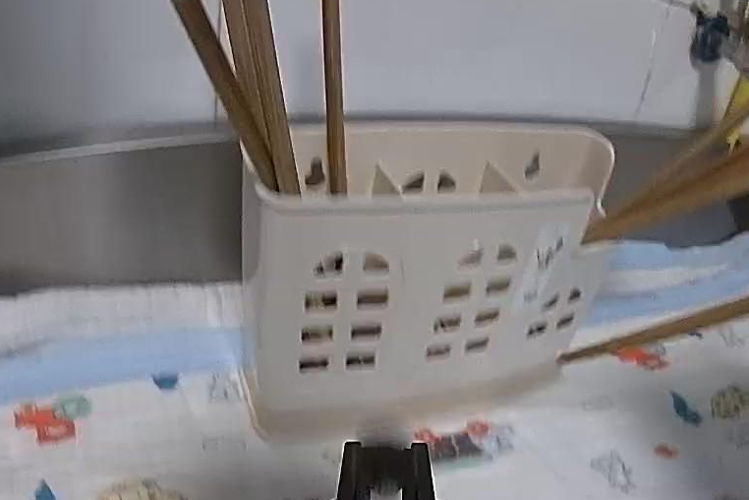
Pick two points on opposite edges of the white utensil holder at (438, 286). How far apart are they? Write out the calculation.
Real size ≈ 15.0 cm
Opposite edges: (428, 124), (428, 412)
Size in the image = 412 - 124 = 288 px
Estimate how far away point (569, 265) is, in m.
0.294
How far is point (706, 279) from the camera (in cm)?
49.8
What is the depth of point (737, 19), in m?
0.383
